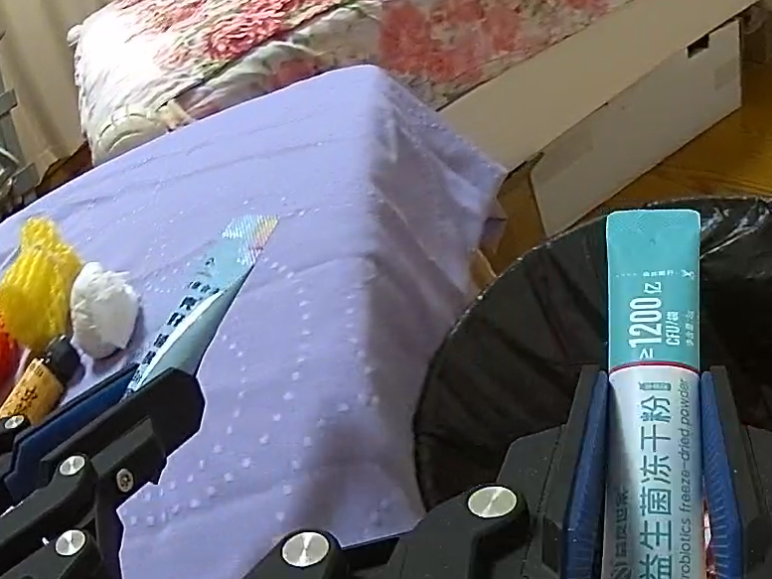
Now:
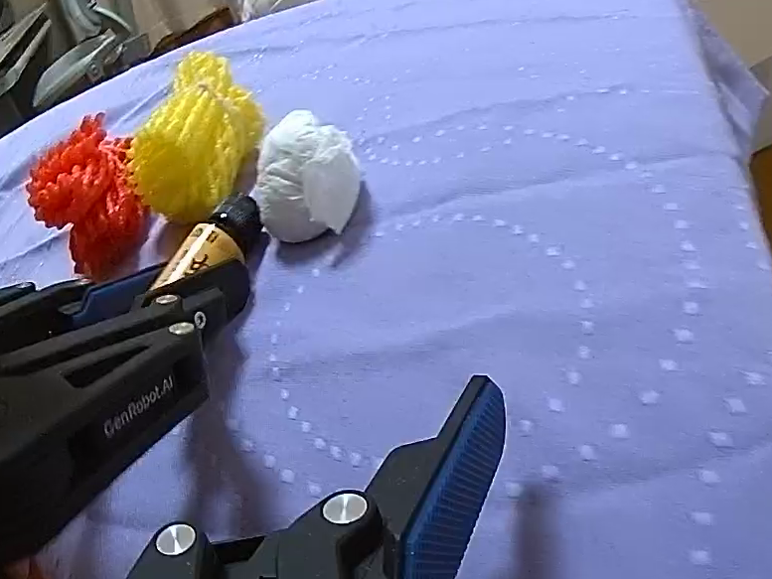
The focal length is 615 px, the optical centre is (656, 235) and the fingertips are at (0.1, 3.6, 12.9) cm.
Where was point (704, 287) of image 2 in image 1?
[307, 360]
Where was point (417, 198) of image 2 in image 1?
[170, 315]
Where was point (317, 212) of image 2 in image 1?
[105, 336]
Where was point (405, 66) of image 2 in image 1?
[180, 208]
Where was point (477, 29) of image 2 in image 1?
[229, 168]
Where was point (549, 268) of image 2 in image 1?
[229, 357]
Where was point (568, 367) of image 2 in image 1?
[227, 424]
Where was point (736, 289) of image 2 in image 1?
[327, 359]
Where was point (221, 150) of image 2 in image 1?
[54, 294]
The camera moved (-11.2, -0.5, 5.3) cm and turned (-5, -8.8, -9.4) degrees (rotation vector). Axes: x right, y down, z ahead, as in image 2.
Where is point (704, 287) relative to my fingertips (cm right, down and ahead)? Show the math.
Same point in image 1: (307, 360)
Lens distortion: too large to triangulate
Depth by eye ≈ 16.1 cm
Right of the camera = (x - centre x) * depth / focal length = (704 - 656) * 16.1 / 615 = 1.3 cm
Down from the camera = (y - centre y) * depth / focal length = (287 - 235) * 16.1 / 615 = 1.4 cm
Offset = (right, down, depth) - fingertips = (1.3, 1.4, 16.1) - (0.1, 3.6, 12.9) = (1.2, -2.2, 3.2) cm
If I closed now, would that point be between the fingertips? no
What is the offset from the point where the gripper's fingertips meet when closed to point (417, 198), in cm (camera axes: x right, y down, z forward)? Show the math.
Same point in image 1: (170, 315)
Lens distortion: too large to triangulate
Depth by eye ≈ 19.8 cm
Right of the camera ≈ -8.1 cm
Down from the camera ≈ -1.3 cm
Offset = (right, down, depth) - fingertips = (-8.1, -1.3, 19.8) - (0.1, 3.6, 12.9) = (-8.2, -4.9, 6.9) cm
If I closed now, would that point be between the fingertips? no
